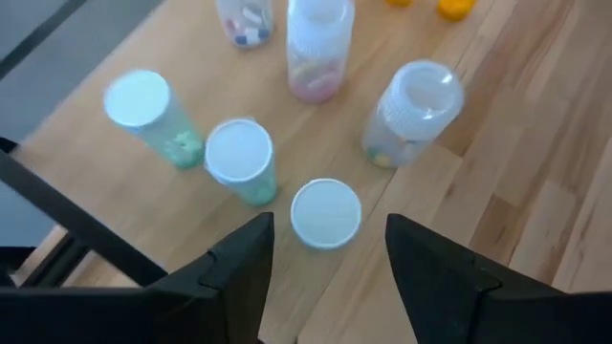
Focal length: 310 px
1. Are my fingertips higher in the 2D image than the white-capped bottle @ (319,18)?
no
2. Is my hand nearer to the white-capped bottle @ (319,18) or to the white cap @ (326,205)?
white cap
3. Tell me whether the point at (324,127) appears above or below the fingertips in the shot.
above
